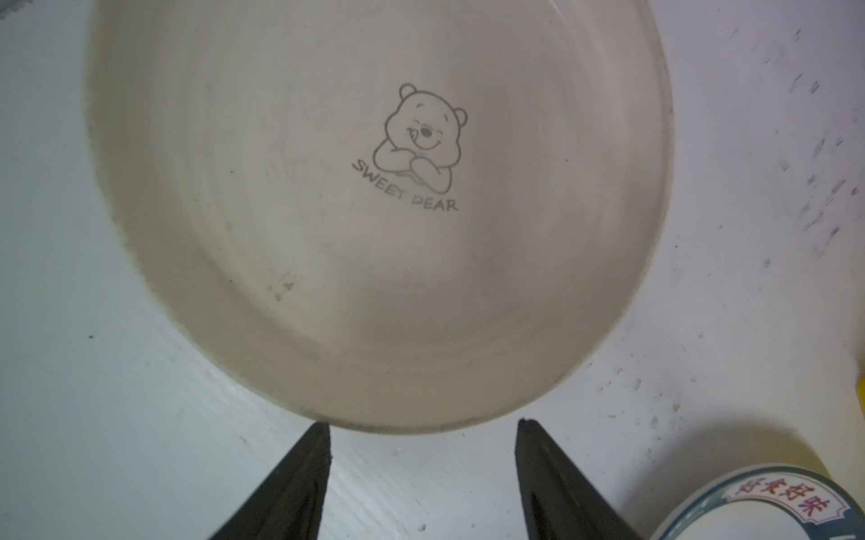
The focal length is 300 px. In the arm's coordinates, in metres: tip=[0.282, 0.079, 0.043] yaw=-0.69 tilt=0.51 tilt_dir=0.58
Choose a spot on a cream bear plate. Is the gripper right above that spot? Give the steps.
Cream bear plate: at (375, 235)
Spot straight below the gripper: (409, 394)
Error right in the image ~ -0.015 m
Error up in the image ~ 0.063 m
Image right, in the arm's axes = (cos(yaw), sin(yaw)) = (cos(-0.69), sin(-0.69)) = (0.771, -0.637)
Image up, in the arm's axes = (-sin(yaw), cos(yaw)) = (0.637, 0.771)
Move = error right * image right + error up * image up = -0.015 * (0.771, -0.637) + 0.063 * (0.637, 0.771) = (0.029, 0.058) m
Goal = tip + move = (0.282, 0.079) + (0.029, 0.058) = (0.311, 0.137) m
Distance to move = sqrt(0.029**2 + 0.058**2) = 0.065 m
Lined up (within 0.02 m)? 0.065 >= 0.02, so no
